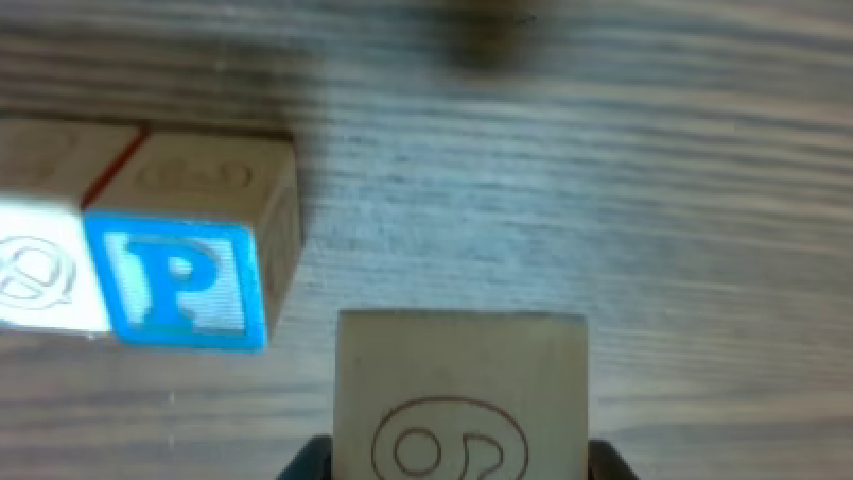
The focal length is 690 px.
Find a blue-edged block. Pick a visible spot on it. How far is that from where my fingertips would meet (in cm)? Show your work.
Where the fingertips would meet: pixel (455, 479), depth: about 9.5 cm
Blue-edged block: pixel (177, 264), depth: about 11.9 cm
Forward = object depth - fingertip depth = 11.9 - 9.5 = 2.4 cm
Right of the fingertips: about -4.8 cm
Down from the fingertips: about -2.8 cm
Total distance = sqrt(forward^2 + right^2 + down^2) = sqrt(2.4^2 + (-4.8)^2 + (-2.8)^2) = 6.1 cm
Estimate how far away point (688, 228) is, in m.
0.147
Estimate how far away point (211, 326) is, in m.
0.127
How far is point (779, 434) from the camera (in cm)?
18.3
